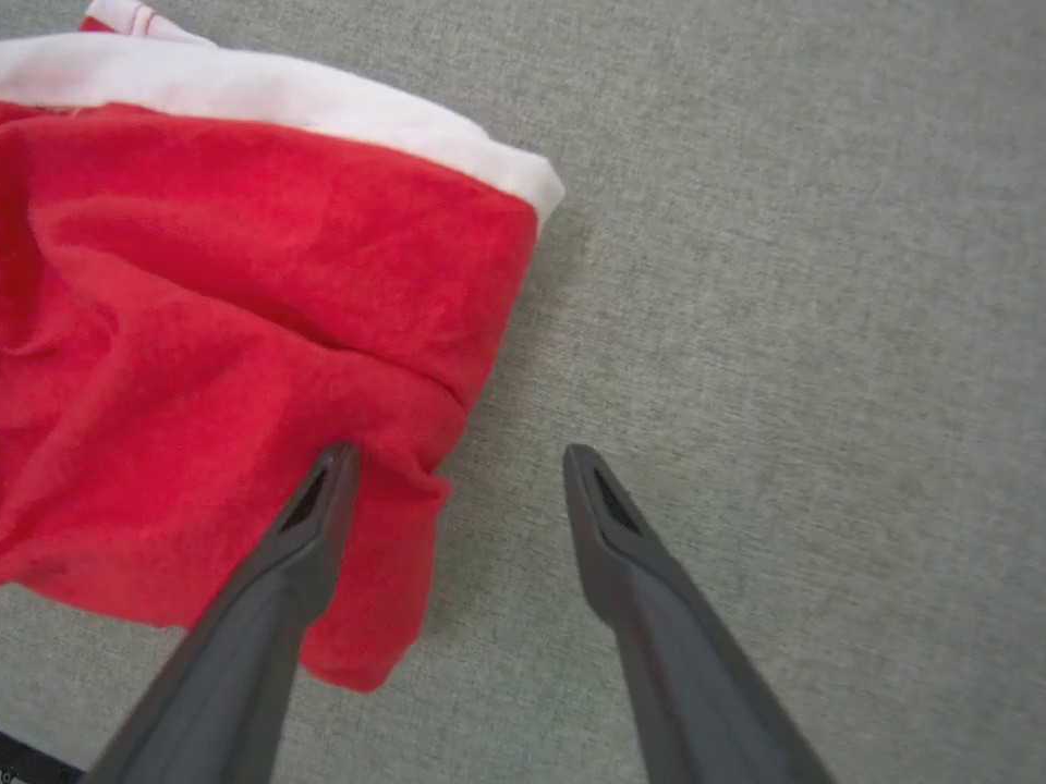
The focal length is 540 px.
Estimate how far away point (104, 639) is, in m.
0.157
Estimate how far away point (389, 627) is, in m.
0.128
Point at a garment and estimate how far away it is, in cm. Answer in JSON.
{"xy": [180, 328], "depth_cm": 12.1}
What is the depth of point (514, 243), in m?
0.127
